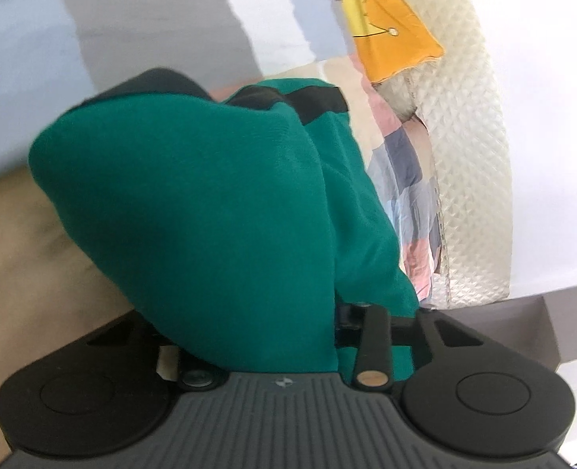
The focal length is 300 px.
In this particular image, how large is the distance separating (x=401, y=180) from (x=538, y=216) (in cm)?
88.9

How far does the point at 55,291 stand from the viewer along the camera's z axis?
9.6cm

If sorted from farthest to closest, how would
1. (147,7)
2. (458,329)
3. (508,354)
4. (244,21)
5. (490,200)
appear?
(490,200), (244,21), (147,7), (458,329), (508,354)

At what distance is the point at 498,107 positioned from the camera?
837 millimetres

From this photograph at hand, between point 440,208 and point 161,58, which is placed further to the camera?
point 440,208

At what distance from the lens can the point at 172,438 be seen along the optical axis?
4.2 cm

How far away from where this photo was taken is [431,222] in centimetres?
102.8

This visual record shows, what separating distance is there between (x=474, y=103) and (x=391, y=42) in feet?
1.364

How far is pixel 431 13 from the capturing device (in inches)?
28.99

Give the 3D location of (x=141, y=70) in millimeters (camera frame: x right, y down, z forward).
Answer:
(-94, -104, 151)

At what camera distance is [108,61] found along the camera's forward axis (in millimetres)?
127

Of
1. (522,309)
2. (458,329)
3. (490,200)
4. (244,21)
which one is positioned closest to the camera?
(458,329)

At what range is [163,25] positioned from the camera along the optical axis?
16.4 cm

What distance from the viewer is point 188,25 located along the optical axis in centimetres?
18.7

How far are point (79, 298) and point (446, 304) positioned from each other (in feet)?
5.152

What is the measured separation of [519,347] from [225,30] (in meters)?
2.051

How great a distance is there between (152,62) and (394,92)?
998 millimetres

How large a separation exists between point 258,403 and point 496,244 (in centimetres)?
142.2

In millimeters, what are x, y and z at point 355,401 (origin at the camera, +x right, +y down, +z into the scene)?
(14, 36, 54)

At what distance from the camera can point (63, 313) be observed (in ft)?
0.316

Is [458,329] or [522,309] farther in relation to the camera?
[522,309]

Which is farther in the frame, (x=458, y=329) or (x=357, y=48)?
(x=357, y=48)

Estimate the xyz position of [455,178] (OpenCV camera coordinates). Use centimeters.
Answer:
(67.2, -21.7, 103.2)
